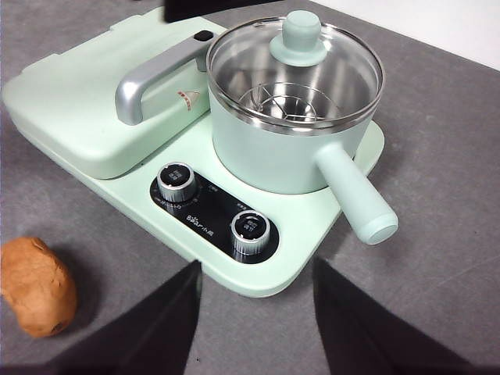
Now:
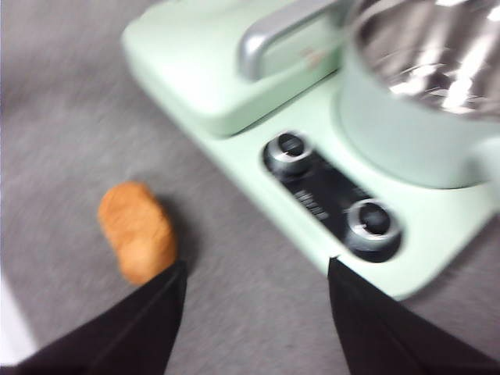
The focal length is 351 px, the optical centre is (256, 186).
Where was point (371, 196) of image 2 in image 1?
[247, 208]
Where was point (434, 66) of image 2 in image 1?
[284, 98]
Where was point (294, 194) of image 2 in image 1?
[184, 219]
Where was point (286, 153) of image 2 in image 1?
[173, 183]
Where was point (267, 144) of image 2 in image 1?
[156, 178]
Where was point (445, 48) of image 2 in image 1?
[290, 83]
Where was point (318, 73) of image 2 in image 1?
[196, 111]
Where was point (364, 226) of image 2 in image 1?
[244, 234]
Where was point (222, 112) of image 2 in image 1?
[106, 156]
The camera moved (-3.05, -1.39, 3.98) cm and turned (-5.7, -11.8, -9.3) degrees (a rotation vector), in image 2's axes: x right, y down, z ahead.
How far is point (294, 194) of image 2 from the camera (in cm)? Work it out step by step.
Same point in image 1: (184, 219)
Lens distortion: small
Without the rotation = (184, 219) rotated by (5.7, 11.8, 9.3) degrees = (256, 178)
Parallax in x = 256 - 294 = -38 px
Pixels from centre = 256 - 256 = 0 px
Depth = (focal length * move right - pixels from centre * move ahead) / parallax = (351 * (-3.05) - 0 * 3.98) / (-38) = (-1070.55 - 0) / (-38) = -1070.55 / (-38) = 28.2 cm
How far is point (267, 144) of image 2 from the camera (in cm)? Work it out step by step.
Same point in image 1: (156, 178)
Lens distortion: small
Without the rotation = (156, 178) rotated by (5.7, 11.8, 9.3) degrees = (235, 134)
Parallax in x = 235 - 267 = -32 px
Pixels from centre = 235 - 256 = -21 px
Depth = (focal length * move right - pixels from centre * move ahead) / parallax = (351 * (-3.05) - (-21) * 3.98) / (-32) = (-1070.55 - (-83.58)) / (-32) = -986.97 / (-32) = 30.8 cm
